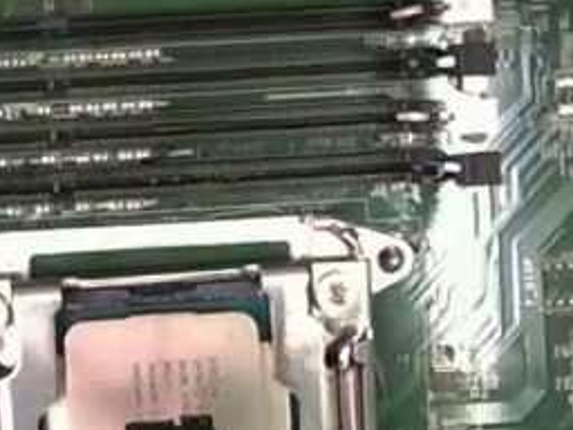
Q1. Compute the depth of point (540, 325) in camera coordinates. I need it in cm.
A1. Depth: 19.9 centimeters.

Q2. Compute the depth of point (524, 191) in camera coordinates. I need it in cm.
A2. Depth: 19.4 centimeters.

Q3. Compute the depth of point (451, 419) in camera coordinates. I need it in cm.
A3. Depth: 19.8 centimeters.

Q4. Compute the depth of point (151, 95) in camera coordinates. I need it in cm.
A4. Depth: 17.6 centimeters.

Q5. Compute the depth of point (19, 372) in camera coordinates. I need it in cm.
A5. Depth: 17.1 centimeters.

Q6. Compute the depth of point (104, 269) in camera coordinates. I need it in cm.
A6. Depth: 17.9 centimeters.

